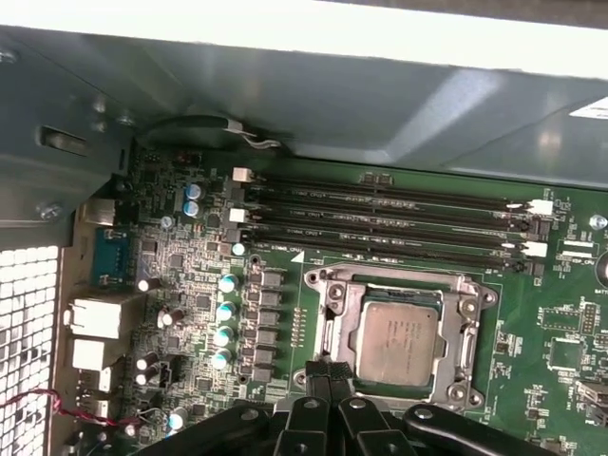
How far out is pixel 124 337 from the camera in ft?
0.65

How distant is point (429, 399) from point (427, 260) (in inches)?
2.88

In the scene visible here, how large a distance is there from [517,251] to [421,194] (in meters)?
0.06

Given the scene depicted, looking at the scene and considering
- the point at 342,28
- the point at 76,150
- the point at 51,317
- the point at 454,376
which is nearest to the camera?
the point at 342,28

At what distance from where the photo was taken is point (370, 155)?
193 millimetres

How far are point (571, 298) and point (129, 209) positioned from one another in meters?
0.24

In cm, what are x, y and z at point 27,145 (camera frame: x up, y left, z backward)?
(2.6, 8.2, -11.0)

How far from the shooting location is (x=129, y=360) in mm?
207

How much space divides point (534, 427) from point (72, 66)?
262 mm

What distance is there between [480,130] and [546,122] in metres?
0.02

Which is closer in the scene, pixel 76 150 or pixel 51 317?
pixel 76 150

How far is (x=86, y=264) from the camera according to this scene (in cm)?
18.8

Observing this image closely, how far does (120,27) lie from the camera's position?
53mm

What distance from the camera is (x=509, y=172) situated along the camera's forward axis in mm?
186

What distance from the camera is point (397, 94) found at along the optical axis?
10.9 cm

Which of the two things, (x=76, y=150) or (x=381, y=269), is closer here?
(x=76, y=150)

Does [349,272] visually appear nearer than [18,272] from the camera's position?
No

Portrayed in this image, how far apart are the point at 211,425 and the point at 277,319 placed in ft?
0.35

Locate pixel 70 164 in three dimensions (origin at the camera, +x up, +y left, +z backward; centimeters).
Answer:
(2.4, 8.2, -13.1)

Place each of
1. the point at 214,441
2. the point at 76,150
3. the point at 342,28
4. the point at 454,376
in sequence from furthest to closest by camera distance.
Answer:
the point at 454,376, the point at 76,150, the point at 214,441, the point at 342,28

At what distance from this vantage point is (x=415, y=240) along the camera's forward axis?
0.20m

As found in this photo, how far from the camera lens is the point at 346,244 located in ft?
0.66

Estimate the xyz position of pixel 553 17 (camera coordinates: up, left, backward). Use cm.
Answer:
(2.9, -3.4, -5.0)
